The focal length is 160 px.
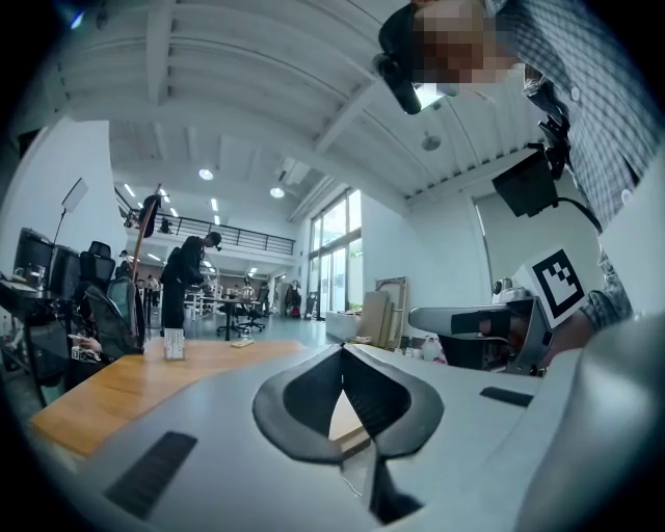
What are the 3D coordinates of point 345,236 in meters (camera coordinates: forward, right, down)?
(4.554, 0.188, -0.888)

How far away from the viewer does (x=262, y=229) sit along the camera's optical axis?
19.528 ft

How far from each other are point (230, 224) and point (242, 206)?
884mm

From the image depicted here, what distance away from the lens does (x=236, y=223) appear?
534.4cm

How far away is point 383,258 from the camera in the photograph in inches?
123.16

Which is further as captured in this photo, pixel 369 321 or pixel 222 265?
pixel 222 265

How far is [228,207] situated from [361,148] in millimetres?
5630

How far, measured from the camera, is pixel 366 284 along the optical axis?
133.94 inches

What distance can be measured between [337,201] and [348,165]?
11.330 ft

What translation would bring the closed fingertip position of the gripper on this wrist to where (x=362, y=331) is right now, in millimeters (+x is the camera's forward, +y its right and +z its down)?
(2763, 433, 1203)

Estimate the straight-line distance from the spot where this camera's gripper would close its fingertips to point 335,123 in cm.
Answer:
188.7

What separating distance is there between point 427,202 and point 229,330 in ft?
12.05

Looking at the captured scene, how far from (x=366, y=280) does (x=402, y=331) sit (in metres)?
1.34

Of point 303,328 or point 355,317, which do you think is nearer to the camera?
point 355,317

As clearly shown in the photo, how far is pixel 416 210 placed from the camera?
2.67 meters

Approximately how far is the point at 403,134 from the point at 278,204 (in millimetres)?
5942

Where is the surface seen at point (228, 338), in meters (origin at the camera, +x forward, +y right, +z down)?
(1.715, -1.460, 0.944)

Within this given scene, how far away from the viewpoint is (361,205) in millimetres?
3919

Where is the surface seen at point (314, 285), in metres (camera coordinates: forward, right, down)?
(5.553, -0.884, 0.667)

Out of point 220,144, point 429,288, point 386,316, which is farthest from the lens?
point 220,144

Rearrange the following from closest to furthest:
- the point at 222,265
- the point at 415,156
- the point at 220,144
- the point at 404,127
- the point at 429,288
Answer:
the point at 404,127 → the point at 415,156 → the point at 429,288 → the point at 220,144 → the point at 222,265

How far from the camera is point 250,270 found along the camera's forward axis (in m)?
5.88

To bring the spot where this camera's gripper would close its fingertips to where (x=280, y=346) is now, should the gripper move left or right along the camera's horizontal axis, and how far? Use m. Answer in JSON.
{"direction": "left", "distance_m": 0.406}

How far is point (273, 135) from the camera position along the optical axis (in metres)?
1.32

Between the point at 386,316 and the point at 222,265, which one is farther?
the point at 222,265

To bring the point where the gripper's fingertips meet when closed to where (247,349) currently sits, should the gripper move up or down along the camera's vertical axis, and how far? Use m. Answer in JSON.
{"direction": "down", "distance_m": 0.453}

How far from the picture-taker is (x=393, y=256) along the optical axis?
2956 mm
